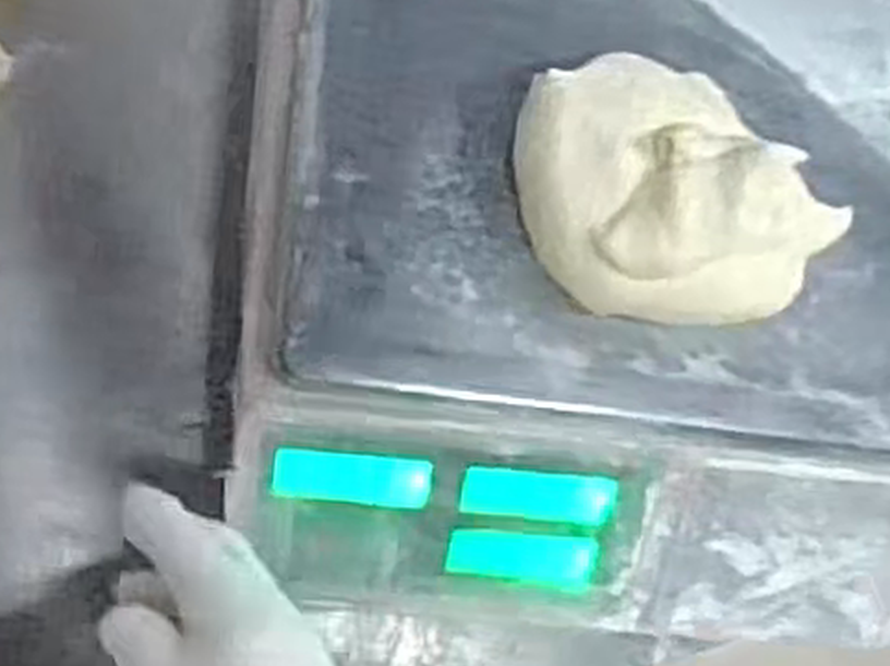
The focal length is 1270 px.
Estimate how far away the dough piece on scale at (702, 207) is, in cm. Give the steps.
Opposite edges: (517, 209), (850, 209)
Physical span ≈ 13.3 cm
Apparent span = 850 − 517 = 333 px
Distance from the camera = focal length × physical span ÷ apparent span = 1270 × 13.3 ÷ 333 = 50.7 cm
